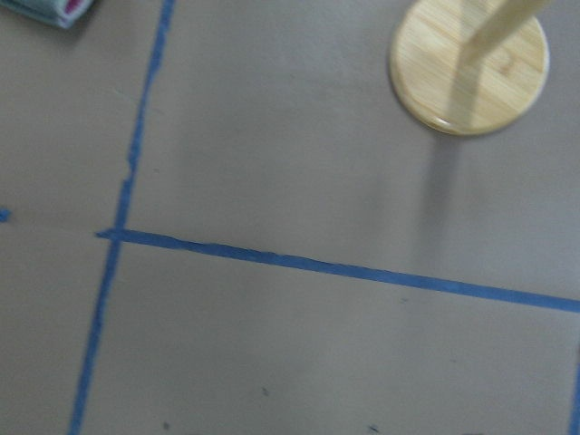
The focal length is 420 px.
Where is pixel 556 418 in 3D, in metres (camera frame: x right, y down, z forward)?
(0.222, 0.169, 0.347)

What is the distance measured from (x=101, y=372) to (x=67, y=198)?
14.5 cm

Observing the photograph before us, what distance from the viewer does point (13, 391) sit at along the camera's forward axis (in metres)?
0.336

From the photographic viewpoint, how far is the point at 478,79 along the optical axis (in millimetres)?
353

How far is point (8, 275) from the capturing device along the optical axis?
1.120ft

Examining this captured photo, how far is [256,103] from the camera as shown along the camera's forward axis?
1.170 ft

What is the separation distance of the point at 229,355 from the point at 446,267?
0.637 feet

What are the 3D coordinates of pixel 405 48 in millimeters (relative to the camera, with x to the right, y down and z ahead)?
(97, -142, 354)

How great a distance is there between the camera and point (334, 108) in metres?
0.358

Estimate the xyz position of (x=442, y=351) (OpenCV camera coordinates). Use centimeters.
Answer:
(12.6, 11.2, 34.8)

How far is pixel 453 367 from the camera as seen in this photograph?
34.7cm

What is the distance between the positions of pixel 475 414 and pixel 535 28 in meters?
0.329

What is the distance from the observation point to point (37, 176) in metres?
0.347

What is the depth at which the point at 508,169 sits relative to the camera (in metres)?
0.359

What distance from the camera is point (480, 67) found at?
35.3cm

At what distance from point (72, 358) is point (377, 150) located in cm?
30.4

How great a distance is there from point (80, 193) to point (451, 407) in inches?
13.96

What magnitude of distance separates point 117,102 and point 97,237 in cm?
11.5
